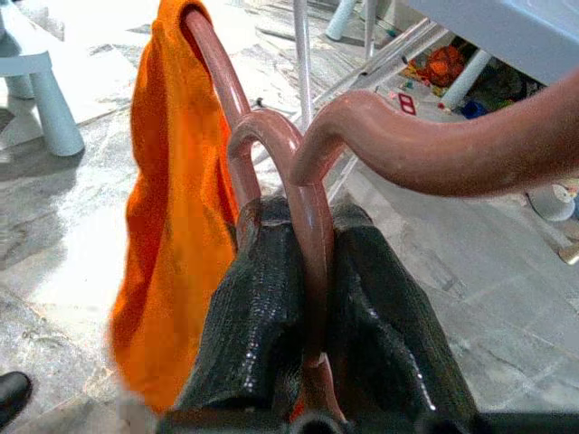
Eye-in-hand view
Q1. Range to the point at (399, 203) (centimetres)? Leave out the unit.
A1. 116.7

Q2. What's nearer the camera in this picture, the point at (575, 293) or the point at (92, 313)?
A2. point at (92, 313)

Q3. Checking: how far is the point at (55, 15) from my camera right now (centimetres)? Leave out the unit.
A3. 119.7

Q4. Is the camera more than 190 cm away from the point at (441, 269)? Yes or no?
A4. No

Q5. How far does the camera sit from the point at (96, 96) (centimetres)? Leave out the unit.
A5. 105.6

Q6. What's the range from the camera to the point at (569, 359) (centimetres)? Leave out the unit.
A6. 100.0

